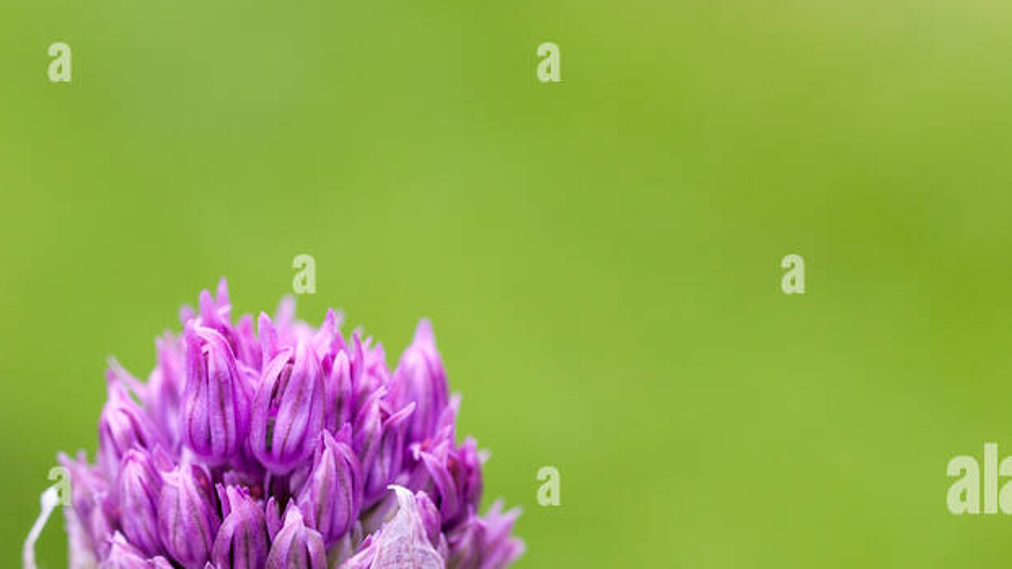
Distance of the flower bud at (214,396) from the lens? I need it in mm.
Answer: ~283 millimeters
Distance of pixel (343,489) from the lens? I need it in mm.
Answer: ~282 millimeters
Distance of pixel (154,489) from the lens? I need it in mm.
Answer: ~286 millimeters
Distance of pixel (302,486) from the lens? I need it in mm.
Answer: ~284 millimeters
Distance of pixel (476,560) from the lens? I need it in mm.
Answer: ~295 millimeters
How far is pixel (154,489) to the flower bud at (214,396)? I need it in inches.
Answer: ~0.4 inches
